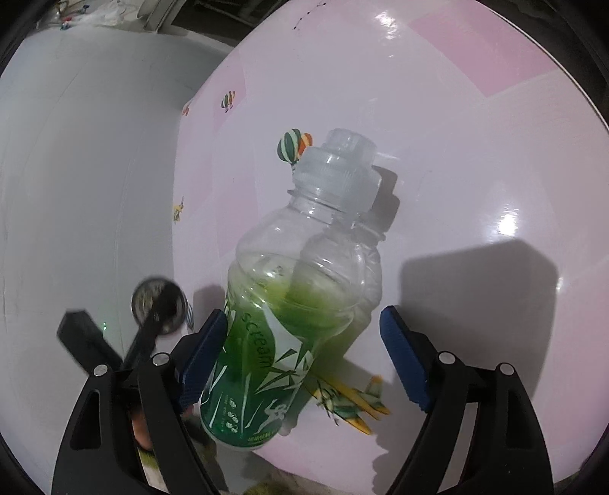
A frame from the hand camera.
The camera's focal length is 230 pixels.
Question: Find the depth of pixel x=324, y=85. In centimeters, please. Format: JSON
Answer: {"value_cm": 17}

Question: Say the depth of the worktop at x=476, y=133. In centimeters, please. Format: JSON
Answer: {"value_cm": 9}

Question: I need the depth offset of pixel x=334, y=51 relative to pixel x=450, y=162, please. In centimeters, please. Format: JSON
Answer: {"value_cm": 6}

Question: distance from camera to pixel x=285, y=244 in centimeters? Format: JSON
Answer: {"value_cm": 11}

Question: Compute the depth of pixel x=337, y=231 in camera coordinates. In centimeters, please. Format: JSON
Answer: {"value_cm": 11}

Question: What depth would a depth sensor at the camera report for pixel x=309, y=217 in centimeters? Format: JSON
Answer: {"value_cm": 11}

Question: What depth does the camera see pixel x=448, y=126 at in centimeters? Format: JSON
Answer: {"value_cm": 10}

